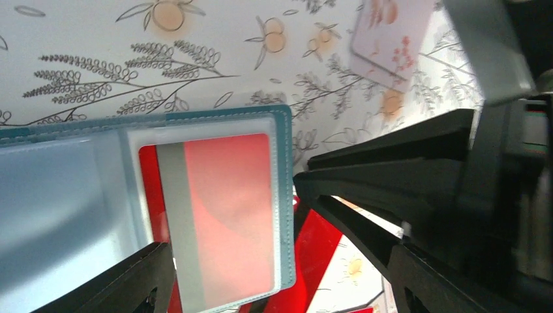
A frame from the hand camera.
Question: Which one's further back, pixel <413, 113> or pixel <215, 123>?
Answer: Farther: pixel <413, 113>

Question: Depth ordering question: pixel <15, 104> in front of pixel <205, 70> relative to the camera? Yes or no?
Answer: Yes

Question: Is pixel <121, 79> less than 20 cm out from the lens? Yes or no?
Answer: Yes

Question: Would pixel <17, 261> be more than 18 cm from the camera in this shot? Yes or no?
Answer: No

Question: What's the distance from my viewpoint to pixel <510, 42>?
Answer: Approximately 6.3 cm.

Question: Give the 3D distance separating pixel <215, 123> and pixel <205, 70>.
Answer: I'd say 2.4 cm.

